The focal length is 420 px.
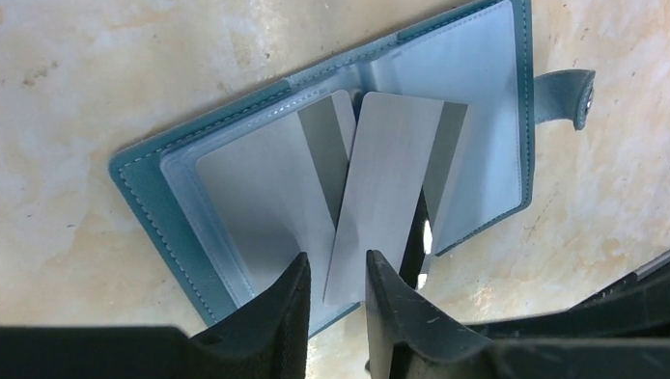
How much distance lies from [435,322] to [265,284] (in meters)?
0.079

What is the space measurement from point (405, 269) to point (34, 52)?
0.485 feet

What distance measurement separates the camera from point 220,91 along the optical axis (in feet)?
0.413

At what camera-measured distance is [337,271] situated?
16.4cm

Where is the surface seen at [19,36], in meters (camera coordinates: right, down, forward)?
(-0.074, -0.036, 0.099)

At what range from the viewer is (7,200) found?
0.107m

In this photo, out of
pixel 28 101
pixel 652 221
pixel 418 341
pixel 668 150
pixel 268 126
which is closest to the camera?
pixel 418 341

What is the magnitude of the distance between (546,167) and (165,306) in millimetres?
201

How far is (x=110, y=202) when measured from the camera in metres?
0.121

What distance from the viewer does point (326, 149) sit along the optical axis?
141mm

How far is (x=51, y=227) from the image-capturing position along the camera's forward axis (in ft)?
0.376

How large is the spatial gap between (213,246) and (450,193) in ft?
0.329

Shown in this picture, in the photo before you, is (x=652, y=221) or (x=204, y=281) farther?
(x=652, y=221)

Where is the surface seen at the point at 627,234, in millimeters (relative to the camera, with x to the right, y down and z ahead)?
(225, 35, 315)

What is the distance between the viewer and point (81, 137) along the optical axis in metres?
0.111

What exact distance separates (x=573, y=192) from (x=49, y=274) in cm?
26.4

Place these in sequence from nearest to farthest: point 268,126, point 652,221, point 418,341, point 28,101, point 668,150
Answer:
point 418,341, point 28,101, point 268,126, point 668,150, point 652,221

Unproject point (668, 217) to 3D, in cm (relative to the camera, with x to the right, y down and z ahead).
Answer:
(28.3, 2.4, 34.5)

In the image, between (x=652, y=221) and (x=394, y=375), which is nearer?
(x=394, y=375)

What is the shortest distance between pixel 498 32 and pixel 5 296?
18.5cm

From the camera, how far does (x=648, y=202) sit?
0.313 meters

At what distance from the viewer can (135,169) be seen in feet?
0.376

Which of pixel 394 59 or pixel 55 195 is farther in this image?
pixel 394 59
